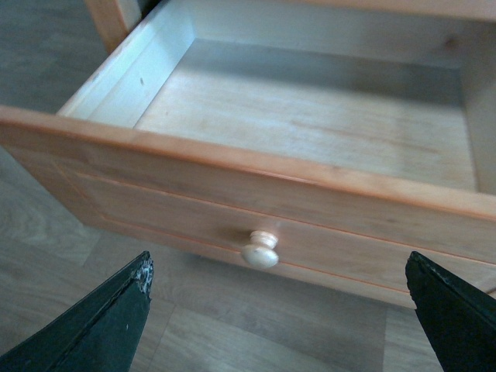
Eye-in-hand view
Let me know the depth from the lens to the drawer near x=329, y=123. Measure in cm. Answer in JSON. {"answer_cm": 31.9}
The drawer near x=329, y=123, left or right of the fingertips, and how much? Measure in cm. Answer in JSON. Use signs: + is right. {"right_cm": 7.5}
